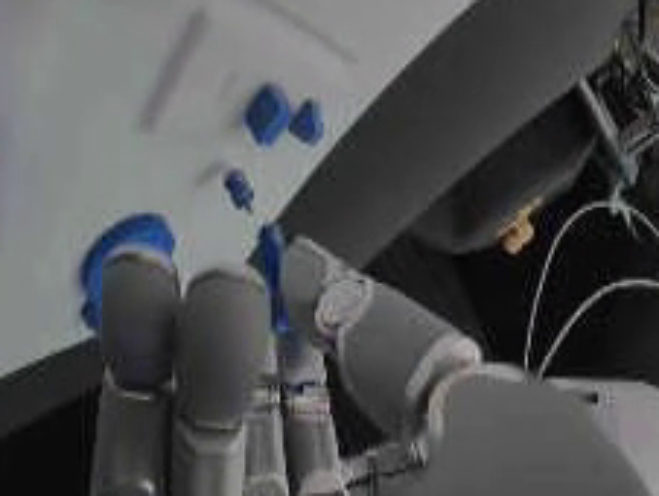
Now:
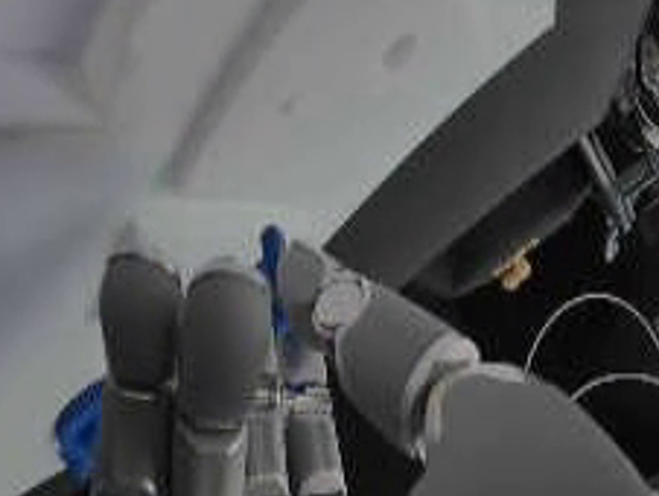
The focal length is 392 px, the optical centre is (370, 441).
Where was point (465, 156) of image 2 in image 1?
[485, 59]
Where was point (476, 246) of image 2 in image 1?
[479, 194]
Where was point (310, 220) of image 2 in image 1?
[348, 83]
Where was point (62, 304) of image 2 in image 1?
[123, 81]
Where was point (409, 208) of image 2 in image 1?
[431, 110]
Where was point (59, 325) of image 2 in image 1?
[114, 110]
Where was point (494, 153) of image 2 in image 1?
[510, 65]
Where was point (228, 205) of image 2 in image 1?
[287, 27]
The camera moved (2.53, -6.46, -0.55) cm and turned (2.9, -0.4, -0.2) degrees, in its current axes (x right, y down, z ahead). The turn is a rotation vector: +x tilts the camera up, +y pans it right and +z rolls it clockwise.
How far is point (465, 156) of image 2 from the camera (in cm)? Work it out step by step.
In image 1: (485, 59)
Lens distortion: too large to triangulate
Depth by eye ~ 30.0 cm
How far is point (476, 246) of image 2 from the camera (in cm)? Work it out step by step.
In image 1: (479, 194)
Lens distortion: too large to triangulate
Depth by eye ~ 136.5 cm
